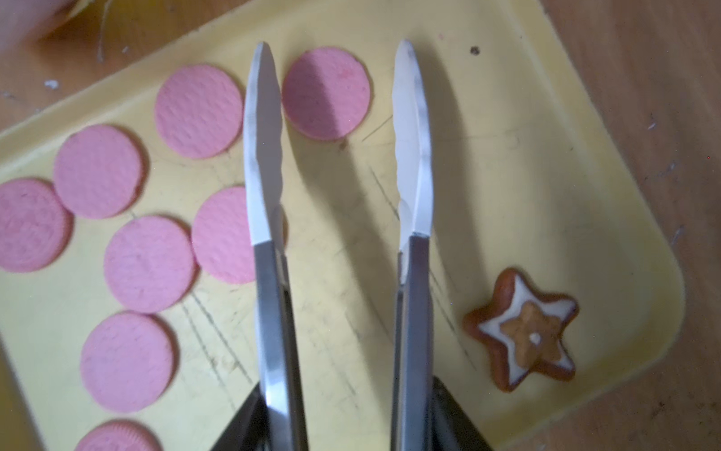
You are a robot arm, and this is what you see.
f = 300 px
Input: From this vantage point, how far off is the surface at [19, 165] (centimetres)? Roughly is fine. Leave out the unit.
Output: 14
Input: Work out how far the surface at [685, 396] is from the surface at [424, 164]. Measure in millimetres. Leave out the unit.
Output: 174
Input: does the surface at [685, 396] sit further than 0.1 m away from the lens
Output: Yes
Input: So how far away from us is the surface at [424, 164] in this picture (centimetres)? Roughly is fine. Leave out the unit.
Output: 9
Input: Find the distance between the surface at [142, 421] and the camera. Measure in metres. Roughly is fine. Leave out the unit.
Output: 0.14
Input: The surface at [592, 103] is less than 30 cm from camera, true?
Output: Yes
